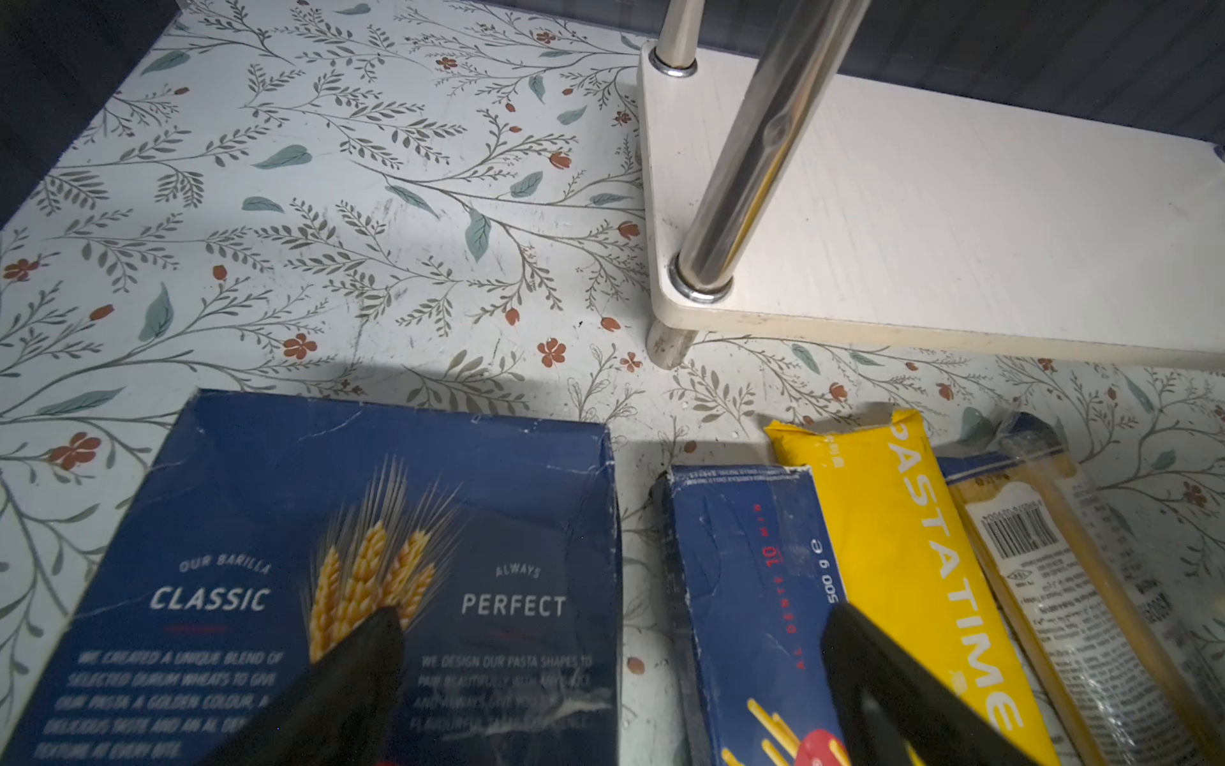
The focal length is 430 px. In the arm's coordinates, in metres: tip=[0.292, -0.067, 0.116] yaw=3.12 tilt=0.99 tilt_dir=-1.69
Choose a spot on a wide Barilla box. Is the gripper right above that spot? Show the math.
Wide Barilla box: at (332, 504)
Where the gripper would land: (592, 634)
Offset right in the image ≈ -0.081 m
Offset up in the image ≈ 0.033 m
Image right, in the arm's axes = (cos(yaw), sin(yaw)) = (cos(3.12), sin(3.12)) = (-1.000, 0.022)
Image up, in the arm's axes = (-sin(yaw), cos(yaw)) = (-0.022, -1.000)
Move = offset right × image right + offset up × image up = -0.081 × (-1.000, 0.022) + 0.033 × (-0.022, -1.000) = (0.080, -0.035) m
Goal = tip + move = (0.292, -0.067) + (0.080, -0.035) = (0.372, -0.102) m
Length of the move = √(0.080² + (-0.035)²) = 0.087 m
Lined up (within 0.02 m)? 0.087 ≥ 0.02, so no
